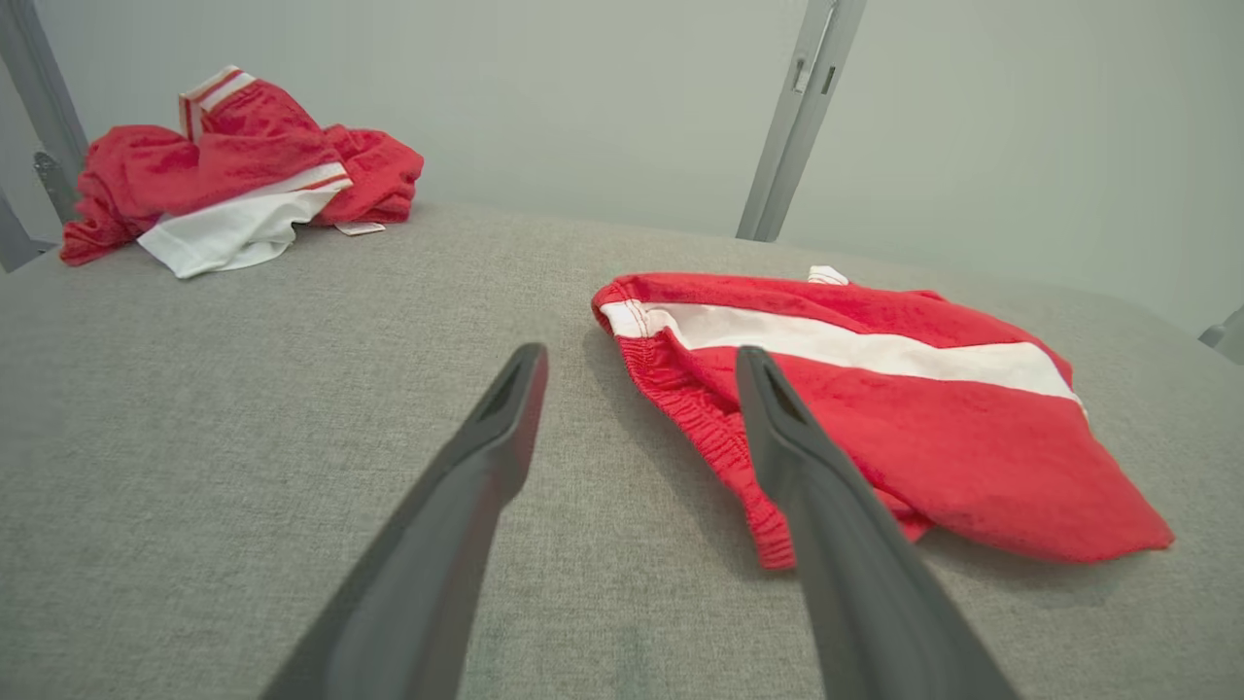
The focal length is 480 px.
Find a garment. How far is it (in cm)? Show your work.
Pixel: (200, 191)
Endpoints: (204, 81), (258, 262)
Size in pixels = sqrt((258 - 204)**2 + (262 - 81)**2) = 189 px
Physical size ~ 11.8 cm
Depth = focal length * physical size / size in pixels = 480 * 11.8 / 189 = 30.0 cm
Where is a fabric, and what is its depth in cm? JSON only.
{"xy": [235, 406], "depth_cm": 20.8}
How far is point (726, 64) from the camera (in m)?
0.623
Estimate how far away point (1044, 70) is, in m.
0.638
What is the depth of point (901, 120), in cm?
67.7
